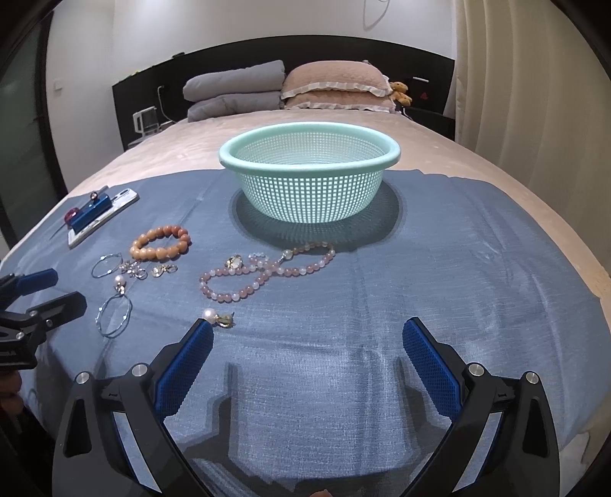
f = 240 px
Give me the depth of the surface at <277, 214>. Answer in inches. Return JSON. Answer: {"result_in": 9.3}
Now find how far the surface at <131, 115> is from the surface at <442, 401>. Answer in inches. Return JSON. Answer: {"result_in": 97.2}
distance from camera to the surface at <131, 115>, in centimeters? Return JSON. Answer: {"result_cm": 140.1}
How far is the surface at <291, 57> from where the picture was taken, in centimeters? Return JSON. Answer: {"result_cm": 124.7}
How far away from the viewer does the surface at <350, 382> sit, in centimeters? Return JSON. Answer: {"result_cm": 12.4}
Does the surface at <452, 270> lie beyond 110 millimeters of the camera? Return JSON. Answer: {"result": true}
